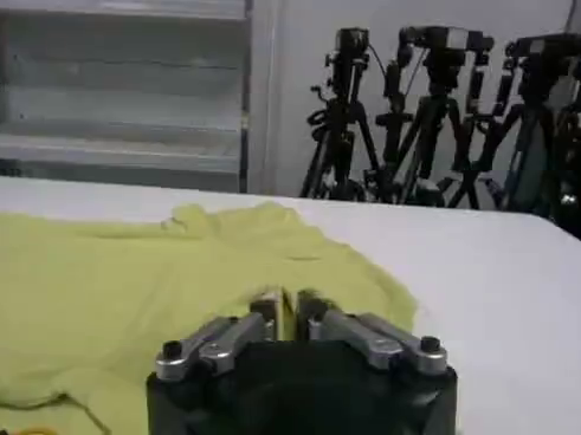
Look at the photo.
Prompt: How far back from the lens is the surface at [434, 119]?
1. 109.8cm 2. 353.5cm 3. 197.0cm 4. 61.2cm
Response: 1. 109.8cm

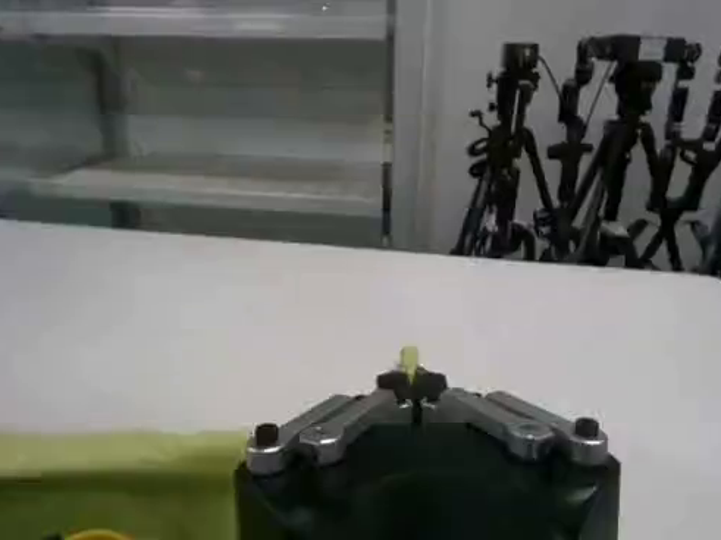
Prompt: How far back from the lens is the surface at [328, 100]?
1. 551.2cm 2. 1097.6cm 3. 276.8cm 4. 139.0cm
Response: 4. 139.0cm

